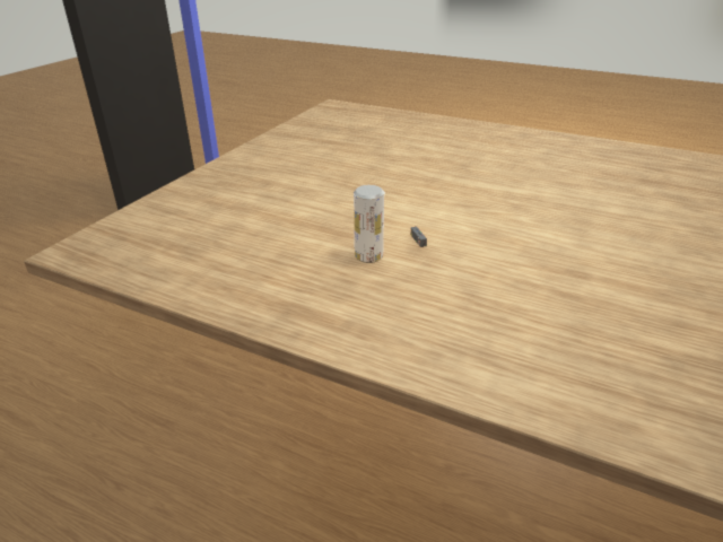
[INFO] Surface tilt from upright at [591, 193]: 90 degrees
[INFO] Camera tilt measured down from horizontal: 33 degrees
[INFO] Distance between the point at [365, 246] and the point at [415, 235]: 12.9 cm
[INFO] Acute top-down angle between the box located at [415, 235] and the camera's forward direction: 18 degrees
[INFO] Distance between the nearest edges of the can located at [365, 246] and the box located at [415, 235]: 7.6 cm
